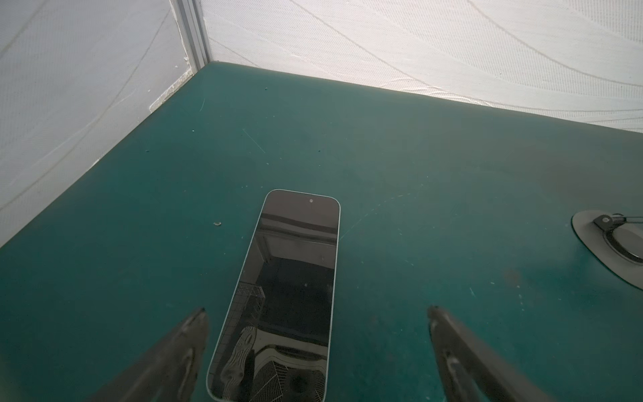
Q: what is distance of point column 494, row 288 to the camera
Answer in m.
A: Looking through the camera, point column 494, row 288 is about 0.183 metres away.
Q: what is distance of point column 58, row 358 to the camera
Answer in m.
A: Looking through the camera, point column 58, row 358 is about 0.137 metres away.
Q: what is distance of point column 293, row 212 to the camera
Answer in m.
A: Looking through the camera, point column 293, row 212 is about 0.209 metres away.
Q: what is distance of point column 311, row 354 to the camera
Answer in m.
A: Looking through the camera, point column 311, row 354 is about 0.144 metres away.
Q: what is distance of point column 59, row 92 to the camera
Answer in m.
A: Looking through the camera, point column 59, row 92 is about 0.234 metres away.
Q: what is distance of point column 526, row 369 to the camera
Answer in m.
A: Looking through the camera, point column 526, row 369 is about 0.151 metres away.
